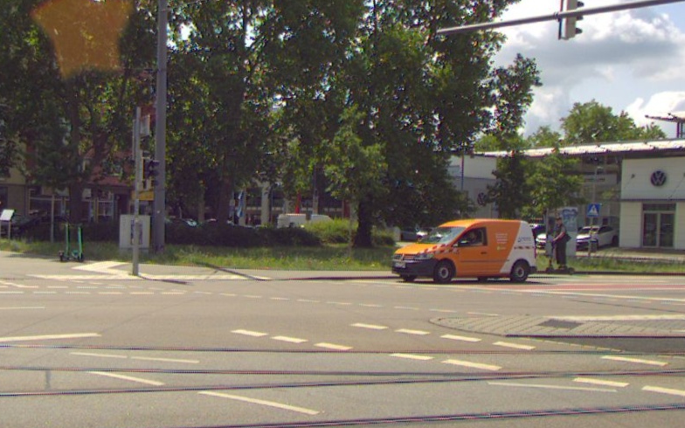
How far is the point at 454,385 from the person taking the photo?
807cm

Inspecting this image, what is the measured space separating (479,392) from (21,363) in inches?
172

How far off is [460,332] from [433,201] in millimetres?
38078

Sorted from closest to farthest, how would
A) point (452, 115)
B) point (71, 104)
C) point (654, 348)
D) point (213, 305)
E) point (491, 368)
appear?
point (491, 368) < point (654, 348) < point (213, 305) < point (71, 104) < point (452, 115)

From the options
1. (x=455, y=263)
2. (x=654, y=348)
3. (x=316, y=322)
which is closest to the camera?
(x=654, y=348)

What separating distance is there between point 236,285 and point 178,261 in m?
7.32

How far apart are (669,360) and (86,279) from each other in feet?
47.1

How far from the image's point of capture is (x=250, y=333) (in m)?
11.1

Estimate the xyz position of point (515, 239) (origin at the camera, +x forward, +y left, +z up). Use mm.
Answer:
(26473, -4912, -742)

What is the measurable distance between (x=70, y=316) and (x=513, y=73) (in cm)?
3835

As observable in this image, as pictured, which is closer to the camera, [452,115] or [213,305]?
[213,305]

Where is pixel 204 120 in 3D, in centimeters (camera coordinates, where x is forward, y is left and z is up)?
(4689, 758, 497)

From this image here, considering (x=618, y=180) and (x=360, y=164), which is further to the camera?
(x=618, y=180)

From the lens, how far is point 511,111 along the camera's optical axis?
1815 inches

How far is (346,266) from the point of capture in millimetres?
27970

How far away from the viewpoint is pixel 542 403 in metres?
7.61

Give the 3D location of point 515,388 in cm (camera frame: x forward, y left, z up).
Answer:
(823, -154, -154)

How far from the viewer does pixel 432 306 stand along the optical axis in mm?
15079

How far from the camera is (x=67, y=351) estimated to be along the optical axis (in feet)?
29.6

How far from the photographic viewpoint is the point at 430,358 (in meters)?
9.64

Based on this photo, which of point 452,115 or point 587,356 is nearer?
point 587,356

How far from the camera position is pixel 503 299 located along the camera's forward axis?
17.2 metres

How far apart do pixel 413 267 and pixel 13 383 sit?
59.1 ft
